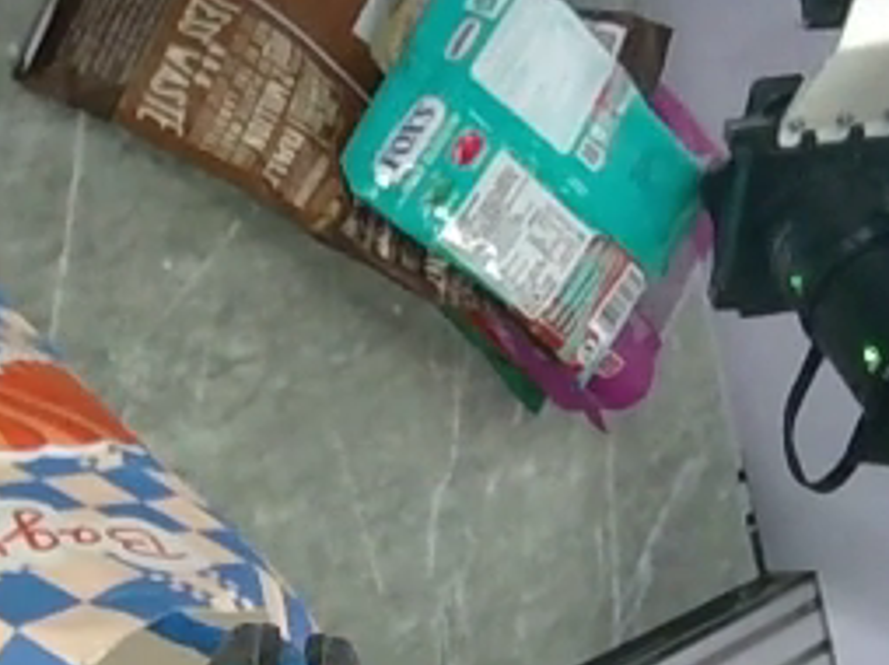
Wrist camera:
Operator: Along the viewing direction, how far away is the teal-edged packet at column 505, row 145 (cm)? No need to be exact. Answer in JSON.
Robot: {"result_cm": 59}
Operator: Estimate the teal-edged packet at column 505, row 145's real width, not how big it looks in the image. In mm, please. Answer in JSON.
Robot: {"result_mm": 158}
